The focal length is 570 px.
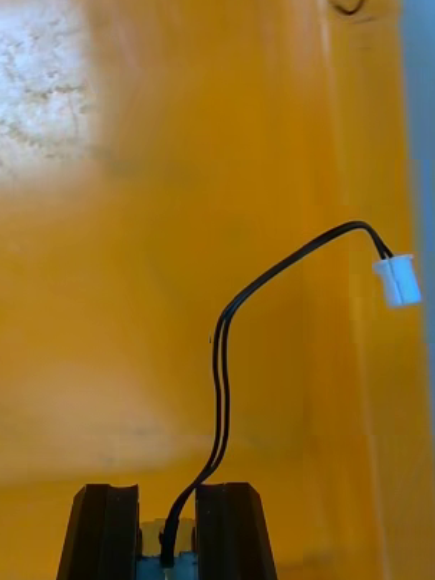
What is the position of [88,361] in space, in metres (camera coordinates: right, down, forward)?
(-0.048, 0.026, 0.208)

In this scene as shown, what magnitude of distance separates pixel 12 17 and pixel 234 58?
0.235 feet

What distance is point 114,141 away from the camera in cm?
18.0

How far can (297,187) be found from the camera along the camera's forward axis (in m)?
0.186

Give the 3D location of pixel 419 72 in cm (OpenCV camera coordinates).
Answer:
(6.3, -6.8, 17.5)

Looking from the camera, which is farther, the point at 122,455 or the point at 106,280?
the point at 122,455

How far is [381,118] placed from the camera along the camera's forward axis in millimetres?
116

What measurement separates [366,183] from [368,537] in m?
0.100

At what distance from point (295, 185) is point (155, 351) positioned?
7.7cm

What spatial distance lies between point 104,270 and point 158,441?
0.070 m

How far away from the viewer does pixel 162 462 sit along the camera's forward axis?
0.730 feet

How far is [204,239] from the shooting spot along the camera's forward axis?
0.629 ft

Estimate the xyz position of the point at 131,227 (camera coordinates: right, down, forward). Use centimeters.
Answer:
(-2.9, -2.1, 19.0)

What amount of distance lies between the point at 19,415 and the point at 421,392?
0.486 ft

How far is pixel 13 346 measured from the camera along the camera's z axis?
0.674 ft

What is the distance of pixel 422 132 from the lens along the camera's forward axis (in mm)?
181

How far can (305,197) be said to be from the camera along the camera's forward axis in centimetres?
18.7

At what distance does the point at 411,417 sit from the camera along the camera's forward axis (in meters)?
0.138

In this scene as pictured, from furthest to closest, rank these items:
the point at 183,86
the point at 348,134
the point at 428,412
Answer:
the point at 183,86 → the point at 428,412 → the point at 348,134

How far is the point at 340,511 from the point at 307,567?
37 millimetres

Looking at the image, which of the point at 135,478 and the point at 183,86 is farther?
the point at 135,478

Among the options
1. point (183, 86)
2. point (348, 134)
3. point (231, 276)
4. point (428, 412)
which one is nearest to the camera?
point (348, 134)

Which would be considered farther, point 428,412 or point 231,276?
point 231,276
